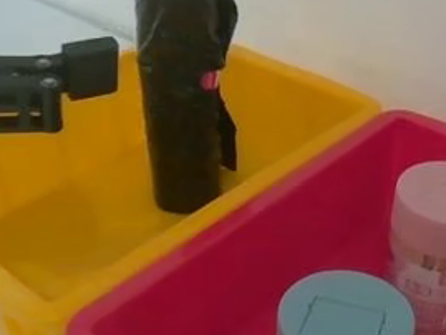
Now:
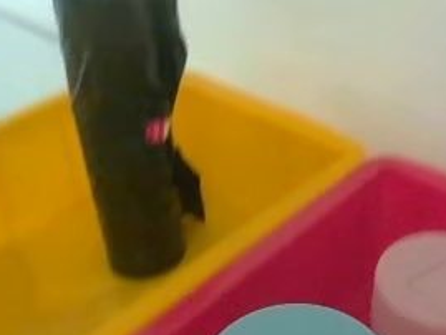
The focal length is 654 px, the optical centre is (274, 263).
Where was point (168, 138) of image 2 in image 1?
[217, 88]
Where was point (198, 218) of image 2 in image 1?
[229, 167]
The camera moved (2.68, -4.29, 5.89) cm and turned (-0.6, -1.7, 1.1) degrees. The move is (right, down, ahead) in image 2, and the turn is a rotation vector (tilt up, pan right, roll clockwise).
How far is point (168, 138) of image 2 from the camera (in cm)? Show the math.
Same point in image 1: (217, 88)
Lens distortion: small
With the camera's turn undone = (217, 88) rotated by (0.6, 1.7, -1.1) degrees = (233, 82)
Shift in x = 233 - 168 = 65 px
Pixels from centre = 233 - 274 = -41 px
Depth = (focal length * move right - pixels from centre * move ahead) / shift = (654 * 2.68 - (-41) * 5.89) / 65 = (1752.72 - (-241.49)) / 65 = 1994.21 / 65 = 30.7 cm
